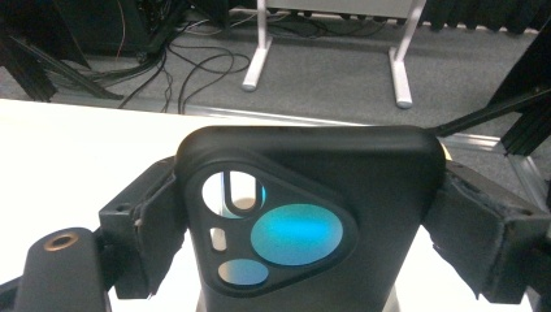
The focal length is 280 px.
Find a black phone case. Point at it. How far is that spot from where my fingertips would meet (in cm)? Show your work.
Where the fingertips would meet: pixel (297, 171), depth ~ 11.2 cm
Black phone case: pixel (306, 215), depth ~ 8.2 cm
Forward = object depth - fingertip depth = 8.2 - 11.2 = -3.0 cm
Right of the fingertips ~ 0.0 cm
Down from the fingertips ~ 1.1 cm
Straight-line distance = sqrt(forward**2 + right**2 + down**2) = sqrt((-3.0)**2 + 0.0**2 + 1.1**2) = 3.2 cm
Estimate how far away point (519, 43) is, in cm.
176.5
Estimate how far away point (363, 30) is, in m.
1.829
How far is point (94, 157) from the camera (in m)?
0.307
